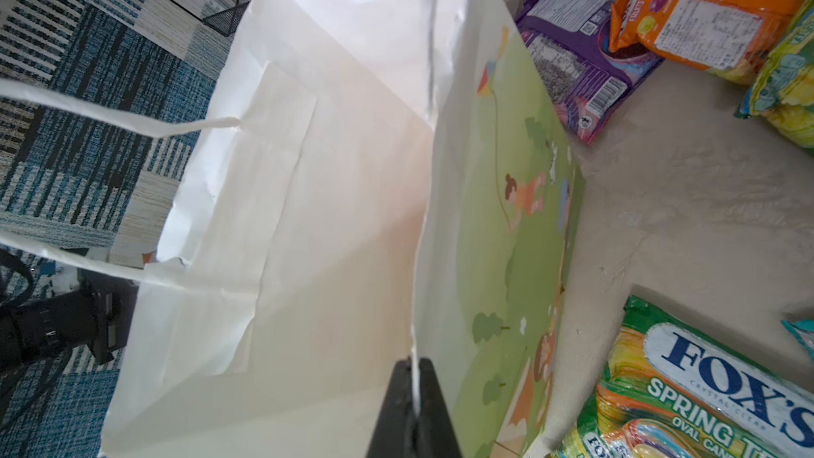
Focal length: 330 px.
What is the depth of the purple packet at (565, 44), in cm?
34.7
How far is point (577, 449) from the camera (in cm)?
24.2
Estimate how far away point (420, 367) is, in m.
0.087
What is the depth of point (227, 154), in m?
0.157
